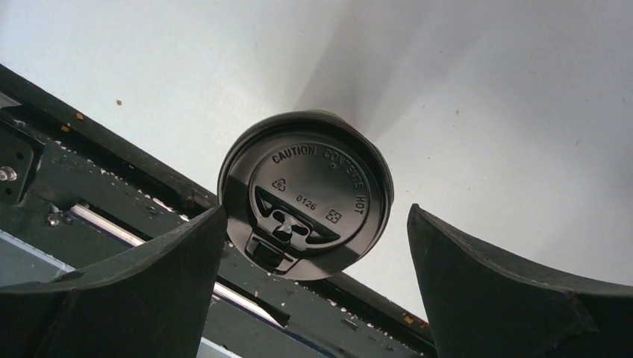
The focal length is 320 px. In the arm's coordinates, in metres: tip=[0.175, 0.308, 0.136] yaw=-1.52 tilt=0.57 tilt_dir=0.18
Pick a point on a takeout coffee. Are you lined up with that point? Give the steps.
Takeout coffee: pixel (304, 195)
Spot straight below the gripper: (317, 209)
Error right in the picture ≈ -0.006 m
Error up in the picture ≈ 0.007 m
Picture right, in the arm's axes = (cos(yaw), sin(yaw)) = (cos(-1.52), sin(-1.52)) = (0.051, -0.999)
Picture up, in the arm's axes = (-sin(yaw), cos(yaw)) = (0.999, 0.051)
Move = error right × picture right + error up × picture up = -0.006 × (0.051, -0.999) + 0.007 × (0.999, 0.051) = (0.007, 0.006) m
New position = tip + move = (0.175, 0.308) + (0.007, 0.006) = (0.182, 0.314) m
Length of the move = √(0.007² + 0.006²) = 0.009 m
Lined up (within 0.02 m)? 0.009 < 0.02, so yes
